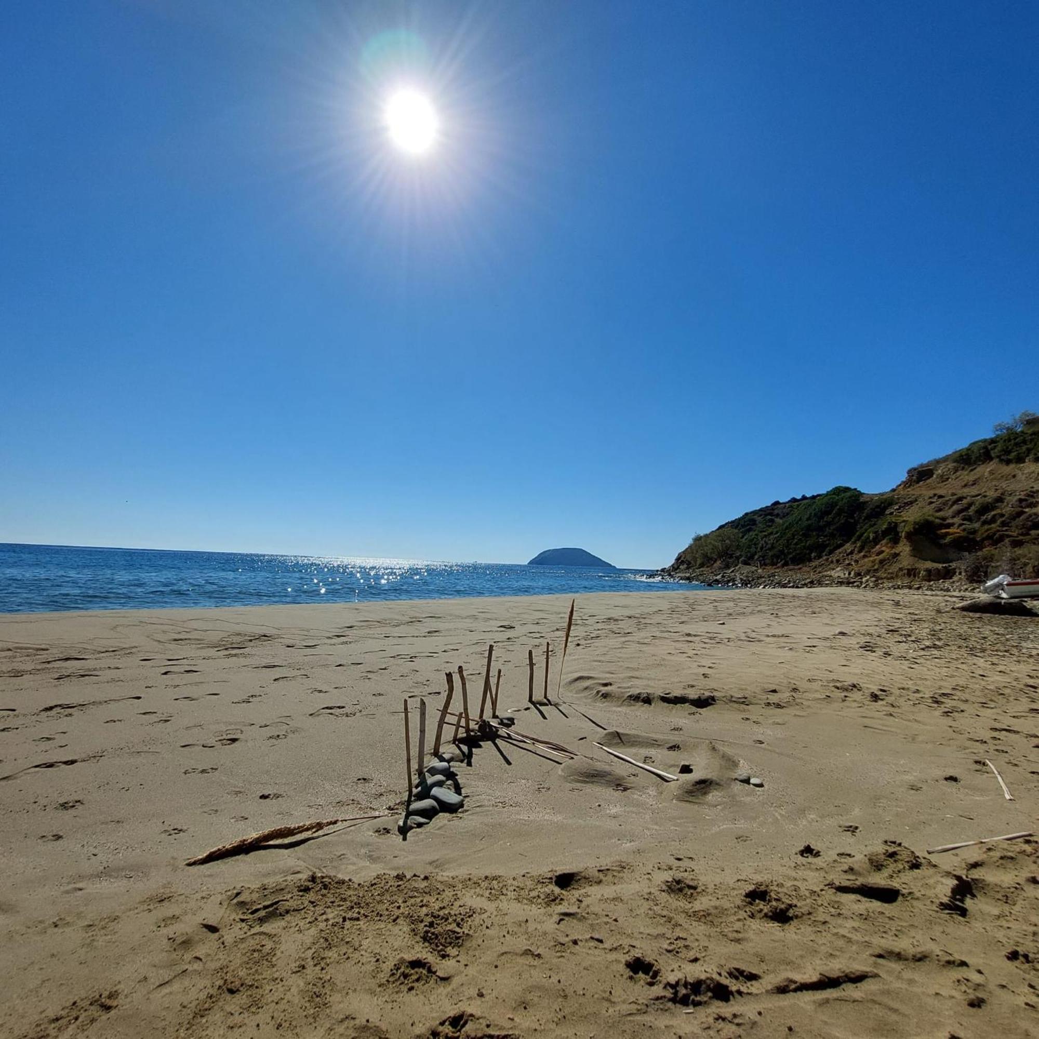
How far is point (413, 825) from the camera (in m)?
3.686
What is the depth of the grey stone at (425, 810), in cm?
384.6
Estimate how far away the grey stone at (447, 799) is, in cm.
400.2
